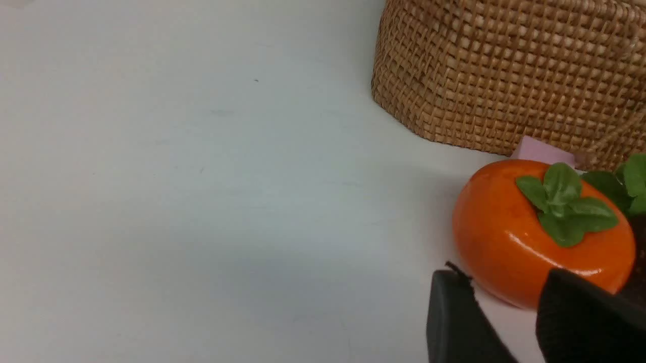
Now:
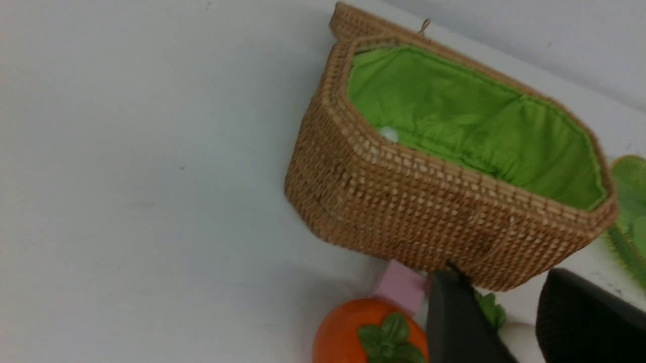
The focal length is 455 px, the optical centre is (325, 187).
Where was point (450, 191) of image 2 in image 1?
[596, 14]
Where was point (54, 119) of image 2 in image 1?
[113, 44]
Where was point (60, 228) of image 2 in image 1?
[131, 133]
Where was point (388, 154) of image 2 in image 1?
out of view
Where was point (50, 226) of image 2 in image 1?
[119, 131]
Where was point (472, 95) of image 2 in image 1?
out of view
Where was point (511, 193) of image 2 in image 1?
out of view
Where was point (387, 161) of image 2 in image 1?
out of view
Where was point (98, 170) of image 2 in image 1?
[165, 84]
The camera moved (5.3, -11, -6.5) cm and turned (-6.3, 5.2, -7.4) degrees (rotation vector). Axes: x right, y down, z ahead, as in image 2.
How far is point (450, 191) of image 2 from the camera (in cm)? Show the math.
Match in image 1: (596, 14)
Lens distortion: small
Corrected for the turn = (596, 14) rotated by (6.3, -5.2, 7.4) degrees = (576, -1)
Parallax in y = -1 - 191 = -192 px
Pixels from centre = -1 - 187 = -188 px
Depth = (focal length * move down - pixels from centre * move ahead) / parallax = (455 * (-11) - (-188) * (-6.5)) / (-192) = (-5005 - 1222) / (-192) = -6227 / (-192) = 32.4 cm
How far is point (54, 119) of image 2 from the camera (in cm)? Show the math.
Match in image 1: (113, 44)
Lens distortion: small
Corrected for the turn = (113, 44) rotated by (6.3, -5.2, 7.4) degrees = (75, -54)
Parallax in y = -54 - 119 = -173 px
Pixels from centre = -54 - 187 = -241 px
Depth = (focal length * move down - pixels from centre * move ahead) / parallax = (455 * (-11) - (-241) * (-6.5)) / (-173) = (-5005 - 1566.5) / (-173) = -6571.5 / (-173) = 38.0 cm
